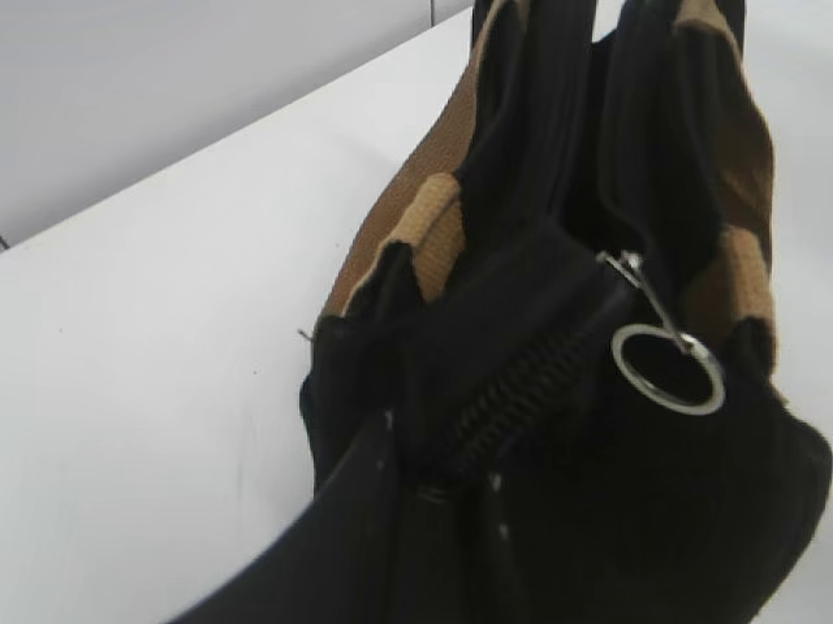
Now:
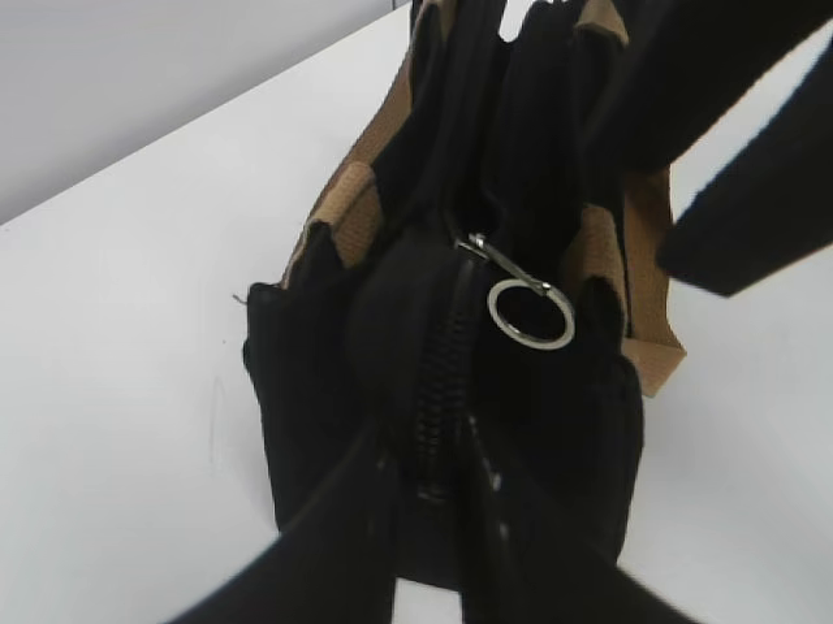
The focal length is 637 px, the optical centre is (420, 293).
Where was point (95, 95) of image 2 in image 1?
[117, 128]
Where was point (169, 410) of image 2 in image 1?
[210, 468]
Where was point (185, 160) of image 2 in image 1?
[214, 190]
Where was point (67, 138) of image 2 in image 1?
[89, 174]
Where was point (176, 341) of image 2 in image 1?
[213, 388]
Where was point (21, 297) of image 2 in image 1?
[44, 347]
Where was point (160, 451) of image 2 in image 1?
[202, 517]
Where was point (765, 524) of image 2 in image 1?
out of view
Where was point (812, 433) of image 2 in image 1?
out of view
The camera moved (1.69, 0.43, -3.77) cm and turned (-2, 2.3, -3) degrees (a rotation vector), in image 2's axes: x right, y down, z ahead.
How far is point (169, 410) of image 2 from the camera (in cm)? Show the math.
In image 1: (210, 468)
Lens distortion: small
Without the rotation = (210, 468) rotated by (2, -2.3, 3) degrees = (175, 435)
Disparity in y = 435 - 410 = 25 px
Pixels from centre = 435 - 293 = 142 px
Depth = (focal length · move down - pixels from centre · move ahead) / disparity = (637 · 0.43 - 142 · (-3.77)) / 25 = (273.91 - (-535.34)) / 25 = 809.25 / 25 = 32.4 cm
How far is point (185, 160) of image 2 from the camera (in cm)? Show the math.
In image 1: (214, 190)
Lens distortion: small
Without the rotation = (214, 190) rotated by (2, -2.3, 3) degrees = (190, 154)
Disparity in y = 154 - 160 = -6 px, too small to triangulate
Depth ≈ 42.1 cm
